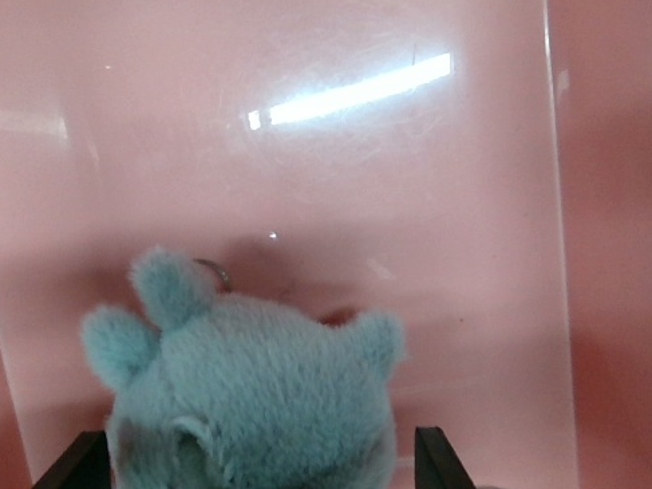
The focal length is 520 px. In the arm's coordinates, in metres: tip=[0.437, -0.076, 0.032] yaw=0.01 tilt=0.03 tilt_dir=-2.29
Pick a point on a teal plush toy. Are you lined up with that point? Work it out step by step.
Teal plush toy: pixel (249, 428)
Spot straight below the gripper: (262, 438)
Gap right in the picture ≈ -0.001 m
Gap up in the picture ≈ 0.018 m
Picture right, in the arm's axes = (cos(yaw), sin(yaw)) = (cos(0.01), sin(0.01)) = (1.000, 0.010)
Picture up, in the arm's axes = (-sin(yaw), cos(yaw)) = (-0.010, 1.000)
Move = gap right × picture right + gap up × picture up = -0.001 × (1.000, 0.010) + 0.018 × (-0.010, 1.000) = (-0.001, 0.018) m
New position = tip + move = (0.437, -0.076) + (-0.001, 0.018) = (0.436, -0.058) m
Distance to move = √((-0.001)² + 0.018²) = 0.018 m
Lined up (within 0.02 m)? 0.018 < 0.02, so yes
